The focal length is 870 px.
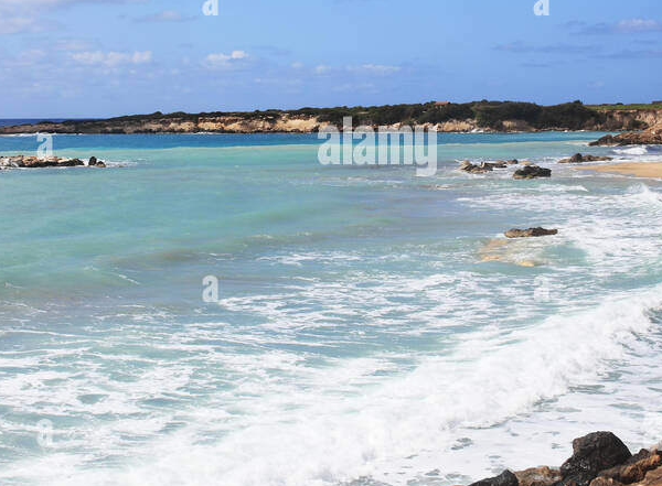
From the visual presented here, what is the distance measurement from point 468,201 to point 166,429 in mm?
35165

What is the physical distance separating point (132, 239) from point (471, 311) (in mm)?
15618

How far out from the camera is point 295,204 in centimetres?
4478

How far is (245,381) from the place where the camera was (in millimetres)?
14984

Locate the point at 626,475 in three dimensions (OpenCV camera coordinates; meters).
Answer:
(3.27, 2.57, 9.59)

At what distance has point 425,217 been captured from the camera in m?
39.0

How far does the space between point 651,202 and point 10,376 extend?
36.2 meters

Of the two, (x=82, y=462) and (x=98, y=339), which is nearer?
(x=82, y=462)

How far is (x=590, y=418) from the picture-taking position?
13.1m

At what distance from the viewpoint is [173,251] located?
29157mm

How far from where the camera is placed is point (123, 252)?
94.1 ft

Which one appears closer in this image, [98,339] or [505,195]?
[98,339]

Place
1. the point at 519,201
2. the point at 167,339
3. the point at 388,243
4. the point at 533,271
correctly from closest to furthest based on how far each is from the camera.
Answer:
1. the point at 167,339
2. the point at 533,271
3. the point at 388,243
4. the point at 519,201

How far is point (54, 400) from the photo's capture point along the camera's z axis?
14.1 m

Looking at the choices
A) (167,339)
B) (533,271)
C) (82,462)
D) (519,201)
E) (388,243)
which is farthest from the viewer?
(519,201)

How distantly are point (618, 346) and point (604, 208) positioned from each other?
2614 centimetres

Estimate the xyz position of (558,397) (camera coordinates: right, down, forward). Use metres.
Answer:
(3.75, 2.53, 14.21)

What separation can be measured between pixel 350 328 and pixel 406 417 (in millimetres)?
5802

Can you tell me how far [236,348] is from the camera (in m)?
17.1

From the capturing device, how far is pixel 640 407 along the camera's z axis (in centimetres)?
1348

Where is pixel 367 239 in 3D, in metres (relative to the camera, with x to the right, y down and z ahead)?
(1.40, -0.14, 32.26)

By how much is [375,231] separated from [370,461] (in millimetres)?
22939

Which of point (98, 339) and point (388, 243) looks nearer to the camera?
point (98, 339)
